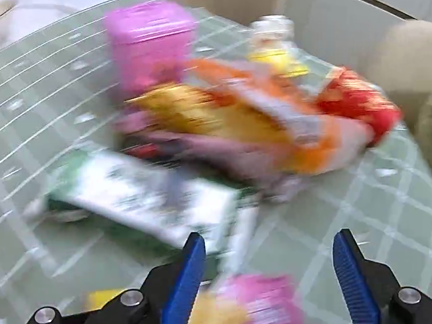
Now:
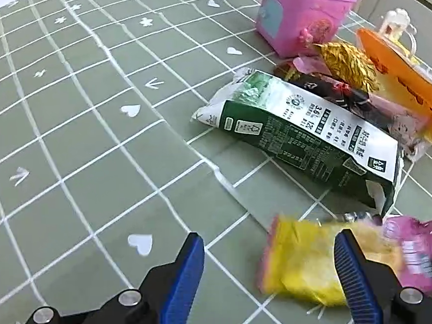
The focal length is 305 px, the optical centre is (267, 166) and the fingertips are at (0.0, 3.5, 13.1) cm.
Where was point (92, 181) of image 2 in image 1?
out of view
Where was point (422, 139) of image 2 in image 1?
[292, 171]
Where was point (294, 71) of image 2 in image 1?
[122, 133]
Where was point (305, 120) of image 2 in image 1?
[119, 196]
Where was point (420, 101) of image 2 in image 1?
[276, 128]
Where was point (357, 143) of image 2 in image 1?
[179, 209]
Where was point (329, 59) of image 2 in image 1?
[150, 111]
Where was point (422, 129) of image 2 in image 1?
[284, 160]
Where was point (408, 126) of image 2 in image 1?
[259, 163]
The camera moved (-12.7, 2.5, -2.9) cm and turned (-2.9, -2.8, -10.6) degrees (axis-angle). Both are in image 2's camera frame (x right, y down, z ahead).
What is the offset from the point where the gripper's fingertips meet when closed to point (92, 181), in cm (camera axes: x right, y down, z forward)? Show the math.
In image 1: out of view, so can't triangulate
Depth ~ 17.6 cm
Right of the camera ~ -11.4 cm
Down from the camera ~ 1.0 cm
From the fingertips = (right, down, depth) - fingertips = (-11.4, 1.0, 17.6) - (0.0, 3.5, 13.1) = (-11.4, -2.5, 4.5) cm
Between the fingers? no
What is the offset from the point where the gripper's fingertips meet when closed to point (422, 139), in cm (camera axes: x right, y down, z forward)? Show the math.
In image 1: (292, 171)
Lens distortion: too large to triangulate
Depth ~ 28.2 cm
Right of the camera ~ 15.8 cm
Down from the camera ~ -2.7 cm
From the fingertips = (right, down, depth) - fingertips = (15.8, -2.7, 28.2) - (0.0, 3.5, 13.1) = (15.8, -6.2, 15.1) cm
Between the fingers? no
